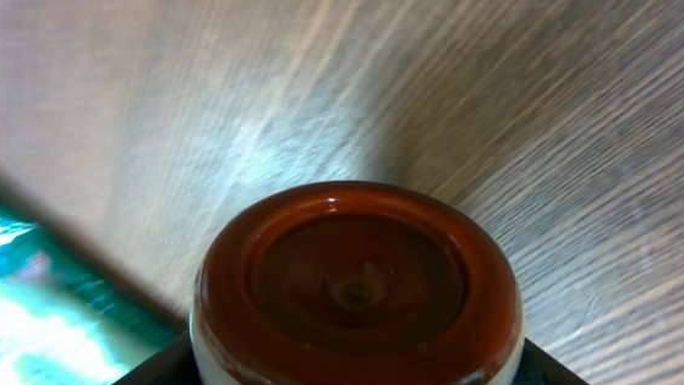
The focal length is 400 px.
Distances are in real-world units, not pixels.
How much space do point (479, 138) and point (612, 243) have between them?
0.05 meters

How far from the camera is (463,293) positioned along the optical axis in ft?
0.24

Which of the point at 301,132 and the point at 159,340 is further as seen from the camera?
the point at 159,340

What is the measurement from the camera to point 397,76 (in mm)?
114

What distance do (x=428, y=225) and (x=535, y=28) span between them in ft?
0.18

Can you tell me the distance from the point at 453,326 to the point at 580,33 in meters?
0.08

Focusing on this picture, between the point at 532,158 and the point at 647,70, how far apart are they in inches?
1.29

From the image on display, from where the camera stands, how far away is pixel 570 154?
0.11m

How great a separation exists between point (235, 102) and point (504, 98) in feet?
0.29

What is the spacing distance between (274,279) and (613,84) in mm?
92

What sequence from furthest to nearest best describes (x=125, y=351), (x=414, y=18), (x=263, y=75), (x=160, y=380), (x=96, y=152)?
(x=125, y=351), (x=96, y=152), (x=263, y=75), (x=414, y=18), (x=160, y=380)

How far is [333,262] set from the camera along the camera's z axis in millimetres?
83

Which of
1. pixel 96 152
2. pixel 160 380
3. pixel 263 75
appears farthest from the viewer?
pixel 96 152

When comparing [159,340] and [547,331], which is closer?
[547,331]

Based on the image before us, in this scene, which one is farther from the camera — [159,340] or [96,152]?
[159,340]

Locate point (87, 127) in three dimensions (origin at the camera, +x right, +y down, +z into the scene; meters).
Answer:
(-0.110, -0.028, 0.175)

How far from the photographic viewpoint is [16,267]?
213mm

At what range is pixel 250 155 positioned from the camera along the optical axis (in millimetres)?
148

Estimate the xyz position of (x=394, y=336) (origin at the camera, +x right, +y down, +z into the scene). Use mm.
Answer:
(10, 26, 71)

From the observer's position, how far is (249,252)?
7.8 centimetres

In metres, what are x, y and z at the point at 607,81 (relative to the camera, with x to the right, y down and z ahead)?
(0.065, -0.027, 0.095)

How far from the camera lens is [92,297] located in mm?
211

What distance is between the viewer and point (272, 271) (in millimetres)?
79
